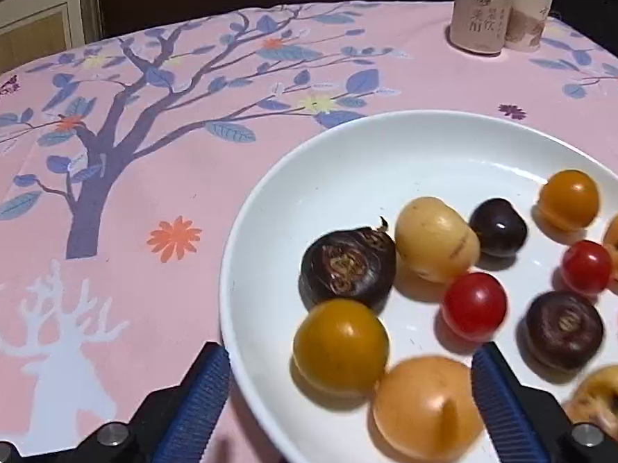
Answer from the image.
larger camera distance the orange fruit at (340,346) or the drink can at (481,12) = the drink can
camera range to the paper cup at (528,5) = 0.411 metres
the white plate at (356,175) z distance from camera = 0.251 metres
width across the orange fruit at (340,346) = 0.036 metres
